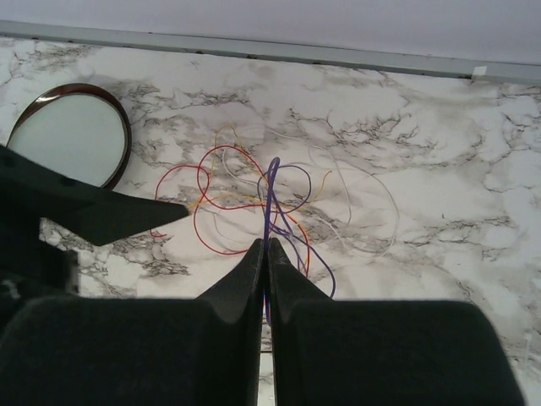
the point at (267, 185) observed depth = 44.6 centimeters
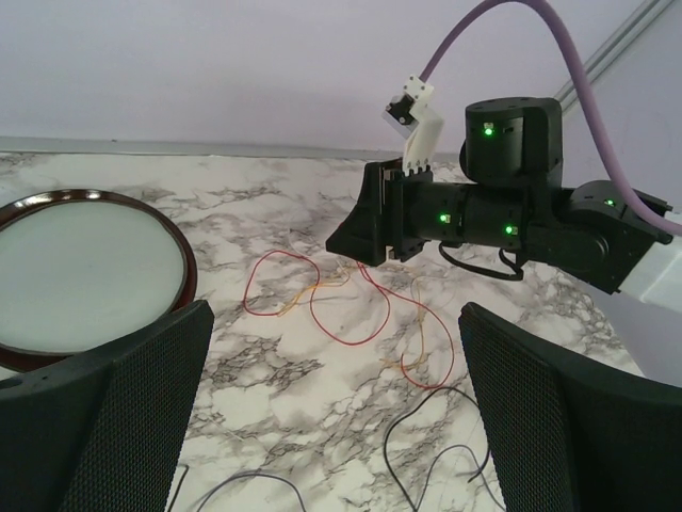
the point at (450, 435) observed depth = 48.4 centimeters
